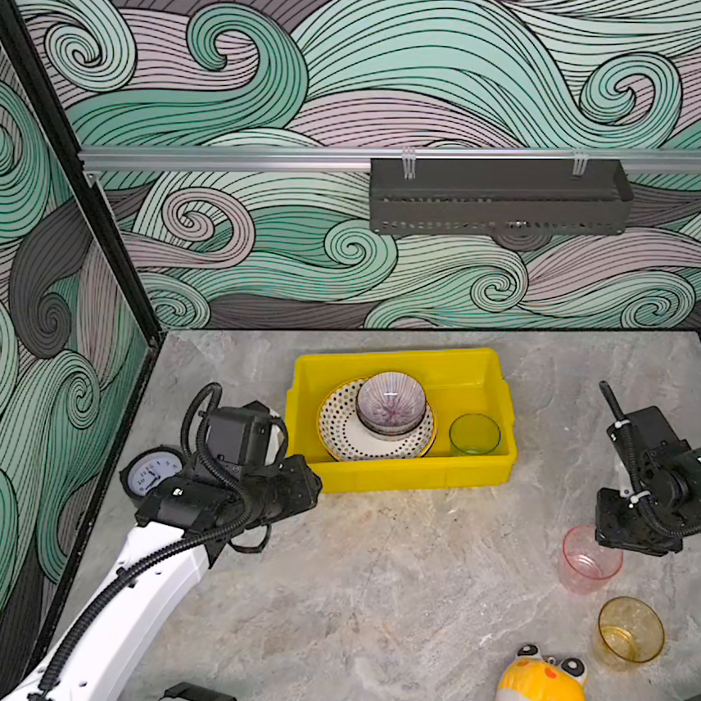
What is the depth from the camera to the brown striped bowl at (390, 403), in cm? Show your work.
Edges: (355, 403), (426, 403)
Physical size ≈ 11.9 cm
Size in pixels = 426 - 355 = 71 px
Focal length ≈ 590 px
Depth = focal length · physical size / size in pixels = 590 · 11.9 / 71 = 98.9 cm
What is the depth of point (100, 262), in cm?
108.3
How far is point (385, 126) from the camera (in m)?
0.95
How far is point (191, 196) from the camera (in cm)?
103.9
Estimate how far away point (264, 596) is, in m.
0.89
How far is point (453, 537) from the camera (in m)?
0.95
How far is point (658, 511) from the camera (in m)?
0.59
